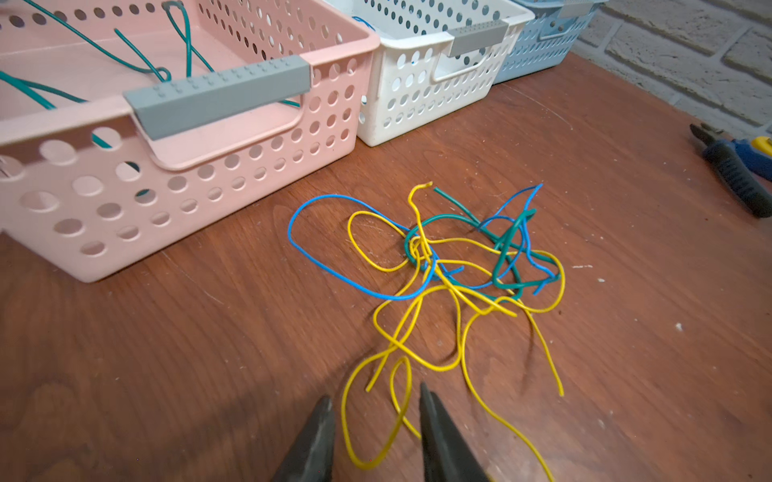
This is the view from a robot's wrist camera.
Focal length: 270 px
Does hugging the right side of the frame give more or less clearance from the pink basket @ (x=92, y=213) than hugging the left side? more
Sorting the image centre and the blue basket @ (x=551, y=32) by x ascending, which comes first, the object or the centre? the centre
